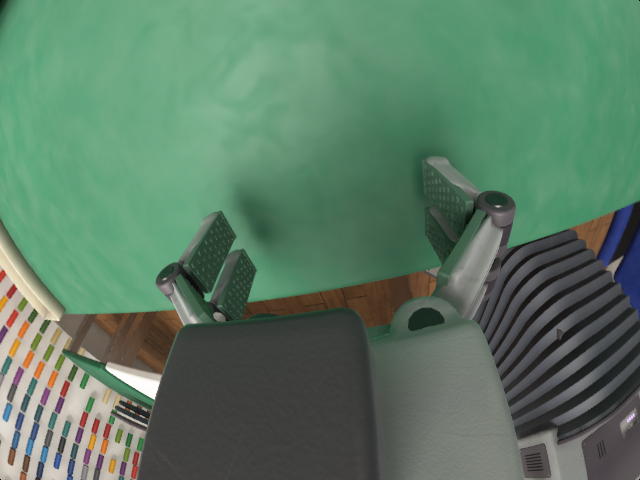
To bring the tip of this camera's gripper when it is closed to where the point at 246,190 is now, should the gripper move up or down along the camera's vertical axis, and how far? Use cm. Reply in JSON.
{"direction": "up", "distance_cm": 2.2}

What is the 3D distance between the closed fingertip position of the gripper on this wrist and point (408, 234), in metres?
0.07

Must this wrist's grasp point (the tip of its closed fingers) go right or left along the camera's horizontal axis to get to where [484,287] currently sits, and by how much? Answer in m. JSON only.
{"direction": "right", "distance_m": 0.065}

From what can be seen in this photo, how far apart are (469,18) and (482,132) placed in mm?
75

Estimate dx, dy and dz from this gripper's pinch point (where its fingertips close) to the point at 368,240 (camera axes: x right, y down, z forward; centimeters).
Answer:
(3.2, 1.1, 4.0)

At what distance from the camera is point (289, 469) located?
1.5cm

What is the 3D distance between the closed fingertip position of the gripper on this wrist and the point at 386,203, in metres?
0.05

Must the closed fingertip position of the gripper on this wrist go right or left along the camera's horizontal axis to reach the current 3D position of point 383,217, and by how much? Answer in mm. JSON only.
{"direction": "right", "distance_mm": 40}

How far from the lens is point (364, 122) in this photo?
0.408ft

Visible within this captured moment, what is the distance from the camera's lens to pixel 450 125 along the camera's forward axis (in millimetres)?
121

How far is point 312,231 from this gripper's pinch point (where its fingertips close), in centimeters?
3.7

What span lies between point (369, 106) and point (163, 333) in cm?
256.3

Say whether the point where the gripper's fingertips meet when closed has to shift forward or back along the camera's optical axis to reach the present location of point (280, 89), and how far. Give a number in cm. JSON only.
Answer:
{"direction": "back", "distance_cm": 2.2}

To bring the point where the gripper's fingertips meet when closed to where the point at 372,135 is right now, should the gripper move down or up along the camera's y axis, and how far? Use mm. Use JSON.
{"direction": "up", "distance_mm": 50}

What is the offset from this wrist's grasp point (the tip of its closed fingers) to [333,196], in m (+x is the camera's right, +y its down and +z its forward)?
(0.005, -0.018, 0.019)

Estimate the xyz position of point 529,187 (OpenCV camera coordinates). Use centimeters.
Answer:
(16.9, -4.2, 13.9)

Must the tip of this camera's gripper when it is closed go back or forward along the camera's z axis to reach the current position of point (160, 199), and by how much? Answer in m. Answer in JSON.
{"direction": "forward", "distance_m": 0.020}

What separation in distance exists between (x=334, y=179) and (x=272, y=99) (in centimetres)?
6.2

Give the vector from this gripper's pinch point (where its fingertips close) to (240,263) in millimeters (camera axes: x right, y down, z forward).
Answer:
(-53, 25, 5)

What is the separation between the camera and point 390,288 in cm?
72.5
